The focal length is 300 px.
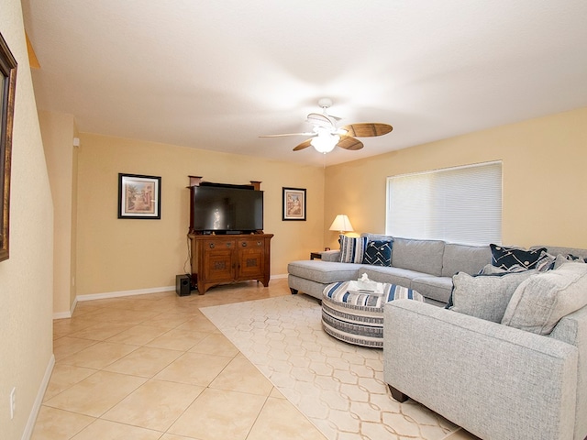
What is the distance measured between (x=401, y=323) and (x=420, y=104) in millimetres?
2267

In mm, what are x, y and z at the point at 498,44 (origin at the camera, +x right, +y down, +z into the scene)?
(1373, -1177, 2033)

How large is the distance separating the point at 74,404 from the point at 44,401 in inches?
8.1

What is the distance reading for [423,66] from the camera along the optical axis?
2.33m

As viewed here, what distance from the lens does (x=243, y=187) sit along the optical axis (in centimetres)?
530

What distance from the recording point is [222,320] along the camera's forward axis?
3488mm

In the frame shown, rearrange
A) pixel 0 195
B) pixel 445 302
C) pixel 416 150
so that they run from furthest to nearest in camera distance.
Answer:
pixel 416 150, pixel 445 302, pixel 0 195

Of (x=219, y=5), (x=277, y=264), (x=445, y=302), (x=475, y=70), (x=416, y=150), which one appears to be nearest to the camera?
(x=219, y=5)

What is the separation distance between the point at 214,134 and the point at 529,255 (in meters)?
3.93

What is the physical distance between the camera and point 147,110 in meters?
3.34

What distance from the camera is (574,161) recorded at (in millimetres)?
3125

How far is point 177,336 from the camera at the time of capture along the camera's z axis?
301 centimetres

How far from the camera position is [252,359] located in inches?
99.7

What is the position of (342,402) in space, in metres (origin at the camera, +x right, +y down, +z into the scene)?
(0.31, 1.17, 1.95)

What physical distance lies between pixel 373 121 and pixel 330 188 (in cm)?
283

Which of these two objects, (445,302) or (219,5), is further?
(445,302)

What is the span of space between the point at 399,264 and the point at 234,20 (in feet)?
12.4

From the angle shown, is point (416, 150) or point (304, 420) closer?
point (304, 420)

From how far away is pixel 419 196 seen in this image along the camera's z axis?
15.6 ft

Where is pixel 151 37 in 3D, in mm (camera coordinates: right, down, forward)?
(-938, -1211, 2008)

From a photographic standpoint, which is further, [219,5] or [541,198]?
[541,198]

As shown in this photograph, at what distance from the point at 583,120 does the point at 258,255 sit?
4.40m

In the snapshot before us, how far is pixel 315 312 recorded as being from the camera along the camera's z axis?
384cm
